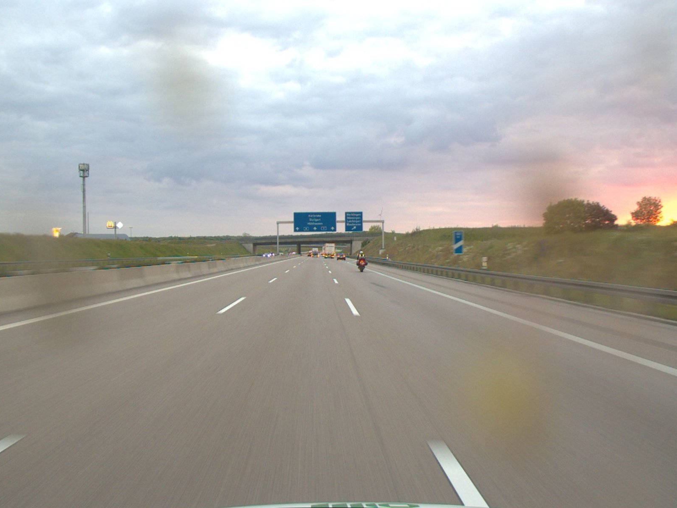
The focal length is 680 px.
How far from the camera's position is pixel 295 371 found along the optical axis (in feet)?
28.6

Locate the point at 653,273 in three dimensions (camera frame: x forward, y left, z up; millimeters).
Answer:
(24659, -11289, -676)

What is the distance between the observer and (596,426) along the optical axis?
6.24m

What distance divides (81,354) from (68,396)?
2865 millimetres

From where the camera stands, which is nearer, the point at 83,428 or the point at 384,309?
the point at 83,428

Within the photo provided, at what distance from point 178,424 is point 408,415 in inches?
83.3

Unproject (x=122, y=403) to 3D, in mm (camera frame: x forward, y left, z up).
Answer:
(6734, 2131, -1410)

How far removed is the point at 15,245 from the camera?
232ft

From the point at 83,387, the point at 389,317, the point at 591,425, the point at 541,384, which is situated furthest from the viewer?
the point at 389,317

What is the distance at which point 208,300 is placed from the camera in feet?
69.1

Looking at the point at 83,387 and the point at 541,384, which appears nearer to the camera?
the point at 83,387

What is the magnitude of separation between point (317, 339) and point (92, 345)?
3771 mm

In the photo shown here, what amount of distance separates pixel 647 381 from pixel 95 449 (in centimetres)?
653

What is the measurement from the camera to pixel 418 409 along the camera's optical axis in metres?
6.74

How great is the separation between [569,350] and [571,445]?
5.82 metres

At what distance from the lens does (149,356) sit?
9960mm

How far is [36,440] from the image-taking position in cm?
542

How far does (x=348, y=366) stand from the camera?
30.2 feet

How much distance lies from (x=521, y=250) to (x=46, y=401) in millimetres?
41053

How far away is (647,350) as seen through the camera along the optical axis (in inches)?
441

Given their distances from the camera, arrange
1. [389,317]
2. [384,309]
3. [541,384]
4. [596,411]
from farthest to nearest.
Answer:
[384,309], [389,317], [541,384], [596,411]

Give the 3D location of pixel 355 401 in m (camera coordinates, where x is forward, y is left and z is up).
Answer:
(7.07, -0.17, -1.45)

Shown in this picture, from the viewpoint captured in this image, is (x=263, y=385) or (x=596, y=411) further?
(x=263, y=385)
